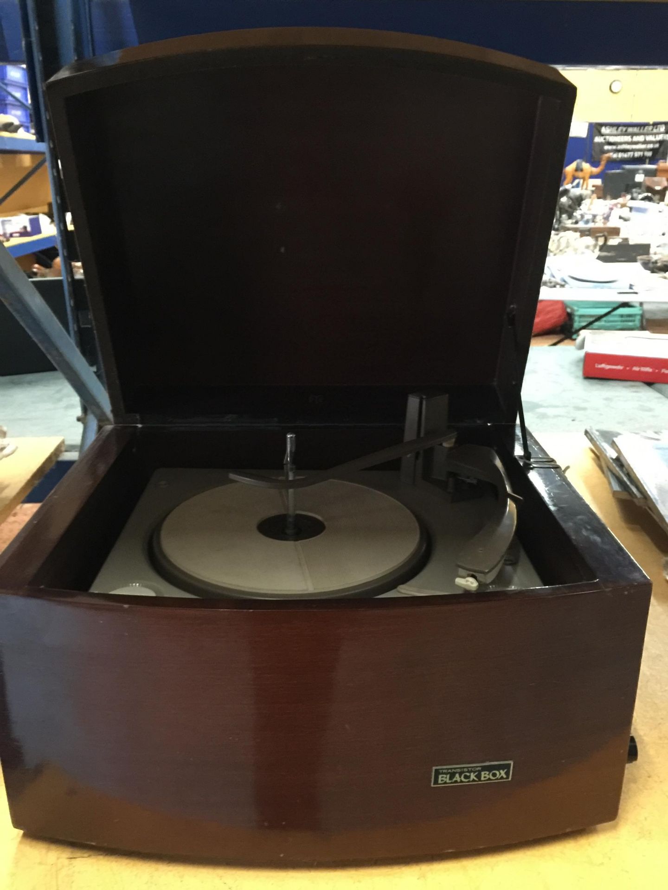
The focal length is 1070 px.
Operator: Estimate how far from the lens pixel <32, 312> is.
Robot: 0.915 m.
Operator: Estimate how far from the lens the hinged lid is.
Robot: 0.907 m.
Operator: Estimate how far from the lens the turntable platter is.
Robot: 0.810 m.
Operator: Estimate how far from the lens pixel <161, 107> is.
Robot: 0.838 m.
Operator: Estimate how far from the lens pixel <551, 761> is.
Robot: 0.685 m.
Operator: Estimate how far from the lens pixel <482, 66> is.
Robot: 0.725 m.
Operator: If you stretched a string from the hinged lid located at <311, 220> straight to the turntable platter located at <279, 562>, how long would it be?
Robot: 0.297 m.
